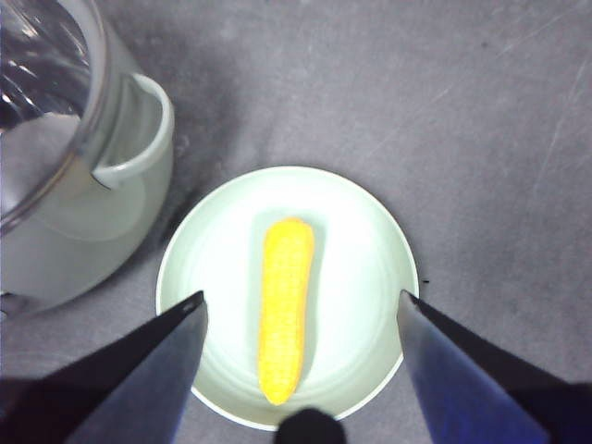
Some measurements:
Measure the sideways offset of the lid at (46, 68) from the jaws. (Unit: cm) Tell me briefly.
Just about 21.0 centimeters left.

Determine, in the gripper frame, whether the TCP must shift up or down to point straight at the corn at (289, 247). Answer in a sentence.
Move down.

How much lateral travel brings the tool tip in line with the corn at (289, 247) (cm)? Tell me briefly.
Looks like 1.0 centimeters left.

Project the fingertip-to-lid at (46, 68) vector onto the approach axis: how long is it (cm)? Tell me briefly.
Approximately 25.0 centimeters.

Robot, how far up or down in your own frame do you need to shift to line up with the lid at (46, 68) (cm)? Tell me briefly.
Looks like 6.5 centimeters up.

